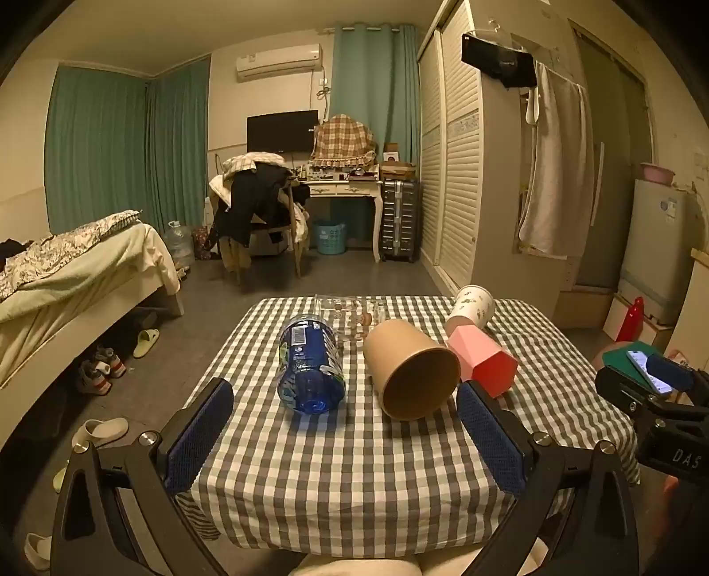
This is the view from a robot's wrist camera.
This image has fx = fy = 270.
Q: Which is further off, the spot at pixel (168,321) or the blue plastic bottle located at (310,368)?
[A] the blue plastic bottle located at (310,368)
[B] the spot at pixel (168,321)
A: B
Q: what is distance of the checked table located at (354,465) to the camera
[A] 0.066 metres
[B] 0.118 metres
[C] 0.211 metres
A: C
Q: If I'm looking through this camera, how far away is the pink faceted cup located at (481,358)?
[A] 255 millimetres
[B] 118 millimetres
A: A
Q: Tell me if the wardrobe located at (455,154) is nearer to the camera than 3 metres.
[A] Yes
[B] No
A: A
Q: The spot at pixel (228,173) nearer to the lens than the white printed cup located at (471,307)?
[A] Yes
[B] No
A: B
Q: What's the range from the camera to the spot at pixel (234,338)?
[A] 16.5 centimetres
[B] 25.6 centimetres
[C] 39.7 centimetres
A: C
